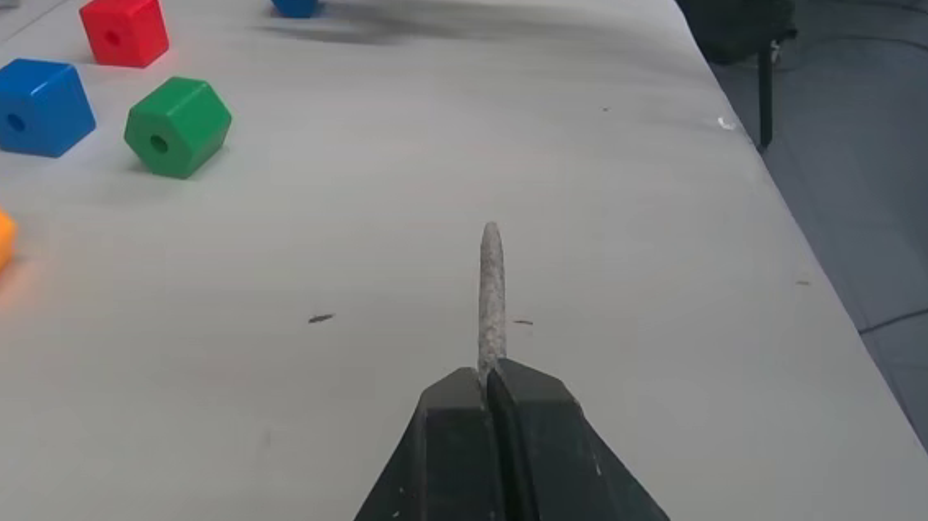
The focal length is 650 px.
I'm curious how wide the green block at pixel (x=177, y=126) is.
About 38 mm across.
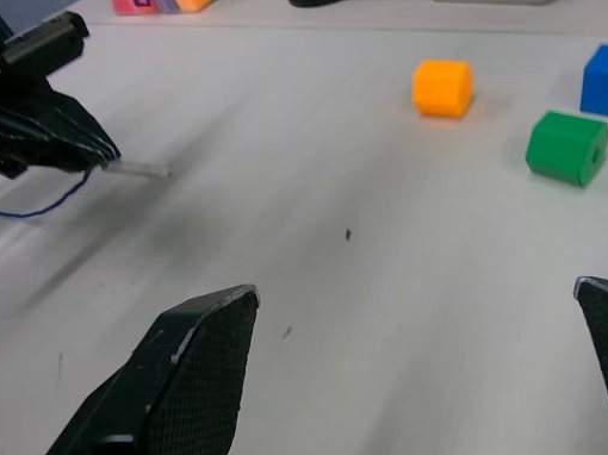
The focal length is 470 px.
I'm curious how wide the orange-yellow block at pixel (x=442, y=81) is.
About 36 mm across.
